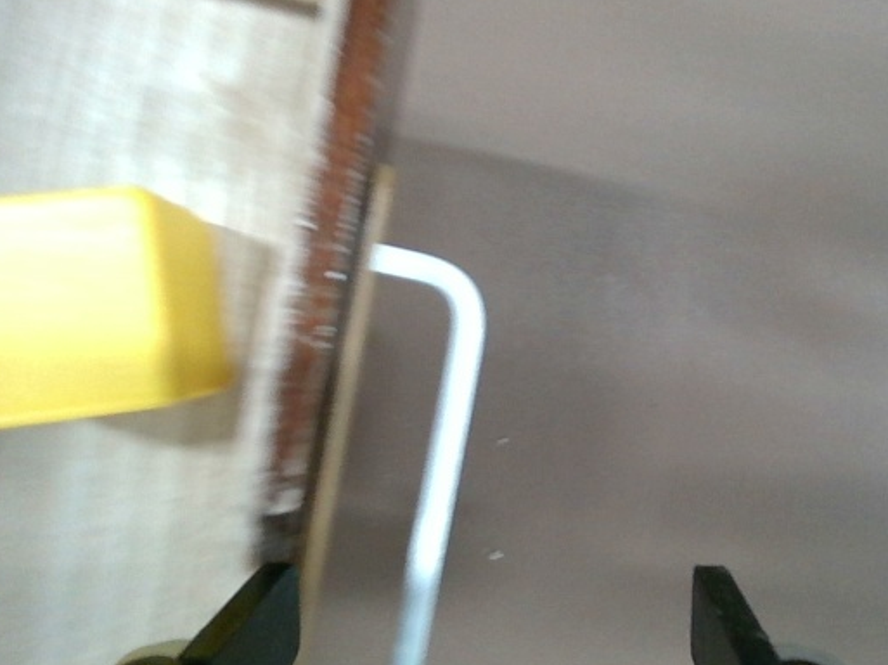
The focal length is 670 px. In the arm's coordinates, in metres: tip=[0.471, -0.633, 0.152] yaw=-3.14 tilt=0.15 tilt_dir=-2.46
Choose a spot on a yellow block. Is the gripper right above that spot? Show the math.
Yellow block: pixel (99, 288)
Spot straight below the gripper: (477, 481)
Offset right in the image: about -0.096 m
Offset up in the image: about 0.079 m
Image right, in the arm's axes = (cos(yaw), sin(yaw)) = (cos(-3.14), sin(-3.14)) = (-1.000, -0.002)
Image up, in the arm's axes = (-sin(yaw), cos(yaw)) = (0.002, -1.000)
Move = offset right * image right + offset up * image up = -0.096 * (-1.000, -0.002) + 0.079 * (0.002, -1.000) = (0.096, -0.079) m
New position = tip + move = (0.471, -0.633) + (0.096, -0.079) = (0.567, -0.712) m
Distance to move = sqrt(0.096^2 + (-0.079)^2) = 0.124 m
Lined up (within 0.02 m)? 0.124 >= 0.02, so no
